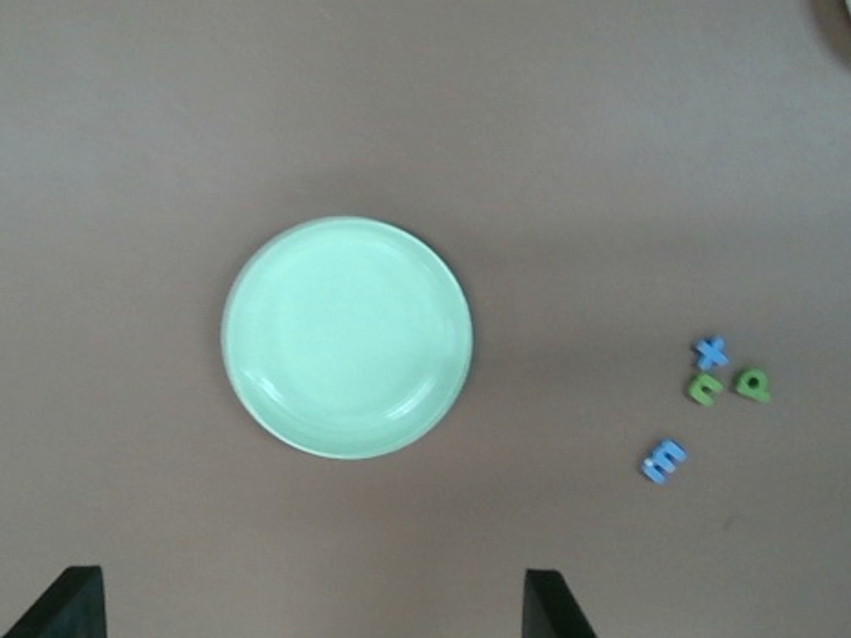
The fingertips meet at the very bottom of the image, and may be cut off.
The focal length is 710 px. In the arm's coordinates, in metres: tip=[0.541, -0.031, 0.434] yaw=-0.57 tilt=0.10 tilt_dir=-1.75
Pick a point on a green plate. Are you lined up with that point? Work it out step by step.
Green plate: at (345, 325)
Going straight down, the gripper lands at: (325, 322)
Error right in the picture ≈ 0.016 m
Error up in the picture ≈ -0.003 m
Picture right, in the arm's axes = (cos(yaw), sin(yaw)) = (cos(-0.57), sin(-0.57)) = (0.842, -0.540)
Picture up, in the arm's axes = (-sin(yaw), cos(yaw)) = (0.540, 0.842)
Move = error right × picture right + error up × picture up = 0.016 × (0.842, -0.540) + (-0.003) × (0.540, 0.842) = (0.012, -0.011) m
New position = tip + move = (0.541, -0.031) + (0.012, -0.011) = (0.553, -0.042) m
Length of the move = √(0.012² + (-0.011)²) = 0.016 m
Lined up (within 0.02 m)? 0.016 < 0.02, so yes
